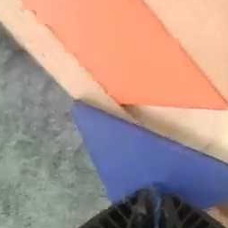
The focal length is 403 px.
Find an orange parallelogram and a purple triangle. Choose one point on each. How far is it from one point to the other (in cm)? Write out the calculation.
Orange parallelogram: pixel (126, 48), depth ≈ 11.9 cm
Purple triangle: pixel (151, 161), depth ≈ 12.1 cm
Difference in the image plane ≈ 3.4 cm
Depth difference = 12.1 − 11.9 = 0.2 cm
Straight-line distance = √(difference in the image plane² + depth difference²) = √(3.4² + 0.2²) = 3.4 cm
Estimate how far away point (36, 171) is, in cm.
13.7
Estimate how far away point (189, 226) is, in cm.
11.3
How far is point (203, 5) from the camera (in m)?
0.117
